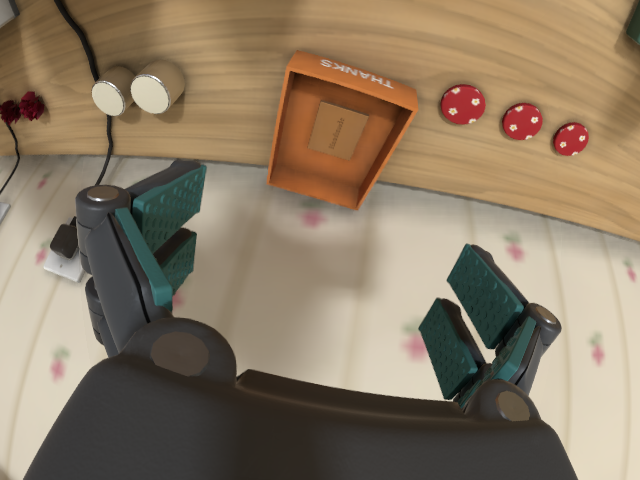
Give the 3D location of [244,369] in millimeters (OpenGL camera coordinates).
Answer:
(-69, -118, -257)

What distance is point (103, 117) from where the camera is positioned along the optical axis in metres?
0.300

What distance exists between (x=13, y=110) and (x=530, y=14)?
25.28 inches

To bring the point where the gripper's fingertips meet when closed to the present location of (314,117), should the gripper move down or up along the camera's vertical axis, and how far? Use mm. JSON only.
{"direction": "up", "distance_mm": 121}

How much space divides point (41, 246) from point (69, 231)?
10.1 centimetres

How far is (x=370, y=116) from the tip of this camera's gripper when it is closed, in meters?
0.179

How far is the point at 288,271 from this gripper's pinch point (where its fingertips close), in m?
0.185

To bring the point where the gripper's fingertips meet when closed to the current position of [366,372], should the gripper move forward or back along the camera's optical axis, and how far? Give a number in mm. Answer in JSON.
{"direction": "forward", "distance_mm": 127}

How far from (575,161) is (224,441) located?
1.177ft

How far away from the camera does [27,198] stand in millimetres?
370

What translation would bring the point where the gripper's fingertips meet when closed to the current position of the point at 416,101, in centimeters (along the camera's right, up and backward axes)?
(7.3, 11.6, -8.6)

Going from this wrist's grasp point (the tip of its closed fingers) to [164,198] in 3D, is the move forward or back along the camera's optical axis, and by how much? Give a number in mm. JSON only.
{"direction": "back", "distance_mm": 47}

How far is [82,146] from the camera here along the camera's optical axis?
35.2cm

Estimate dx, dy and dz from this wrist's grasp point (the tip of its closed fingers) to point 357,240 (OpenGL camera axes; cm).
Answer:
(3.8, 0.7, -19.9)

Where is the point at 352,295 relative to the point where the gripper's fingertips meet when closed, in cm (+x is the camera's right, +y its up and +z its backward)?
(2.9, -4.7, -16.7)

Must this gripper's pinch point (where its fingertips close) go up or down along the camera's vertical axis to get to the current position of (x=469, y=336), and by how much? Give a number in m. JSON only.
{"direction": "down", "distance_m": 0.033}

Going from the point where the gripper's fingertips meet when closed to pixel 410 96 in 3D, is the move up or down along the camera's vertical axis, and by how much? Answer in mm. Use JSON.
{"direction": "up", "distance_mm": 120}

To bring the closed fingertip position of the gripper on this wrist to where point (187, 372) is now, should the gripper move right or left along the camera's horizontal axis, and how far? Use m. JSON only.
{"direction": "left", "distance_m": 0.019}

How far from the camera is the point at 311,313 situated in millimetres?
286

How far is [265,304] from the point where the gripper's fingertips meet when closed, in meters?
0.179
